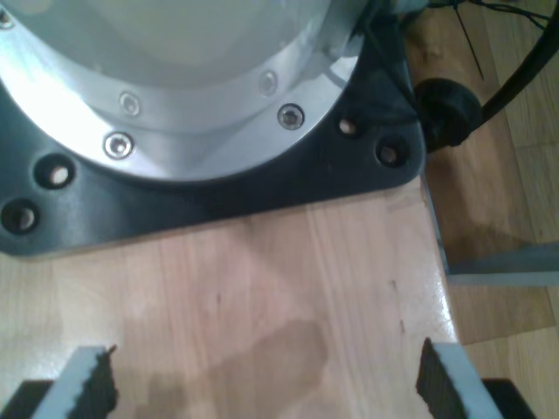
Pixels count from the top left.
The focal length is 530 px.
Given pixel (x=66, y=61) and pixel (x=472, y=44), return the one closer to the camera.
=> Pixel (x=66, y=61)
Pixel (x=470, y=365) — depth?
=> 11.5 cm
If I'm looking through this camera, how far away is pixel (x=290, y=270)?
=> 18.2 cm
Estimate the camera's range to pixel (x=62, y=334).
=> 17.2 cm
